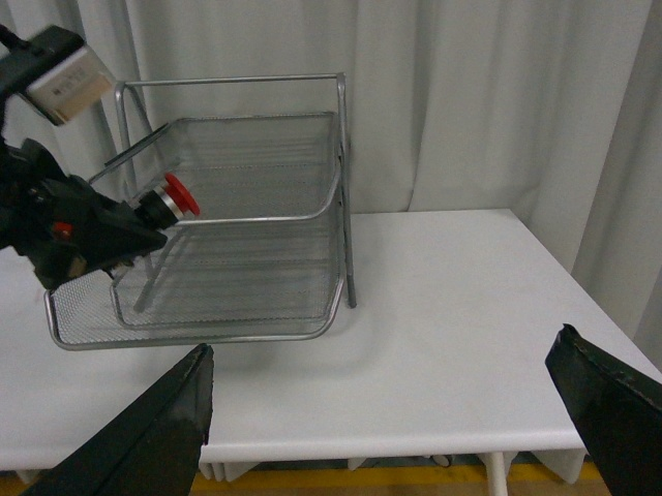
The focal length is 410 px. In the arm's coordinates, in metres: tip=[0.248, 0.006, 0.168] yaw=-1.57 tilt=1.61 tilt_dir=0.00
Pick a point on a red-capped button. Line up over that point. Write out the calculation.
Red-capped button: pixel (176, 190)
Where the gripper would land: below the picture
Error right in the picture ~ -0.123 m
Error up in the picture ~ 0.208 m
Picture right, in the arm's axes = (cos(yaw), sin(yaw)) = (cos(-1.57), sin(-1.57)) = (0.001, -1.000)
Picture up, in the arm's axes = (-sin(yaw), cos(yaw)) = (1.000, 0.001)
Move = error right * picture right + error up * picture up = -0.123 * (0.001, -1.000) + 0.208 * (1.000, 0.001) = (0.208, 0.123) m
New position = tip + move = (0.248, 0.006) + (0.208, 0.123) = (0.456, 0.129) m
Distance to move = sqrt(0.208**2 + 0.123**2) = 0.242 m
Lined up before the move (within 0.02 m)? 0.242 >= 0.02, so no
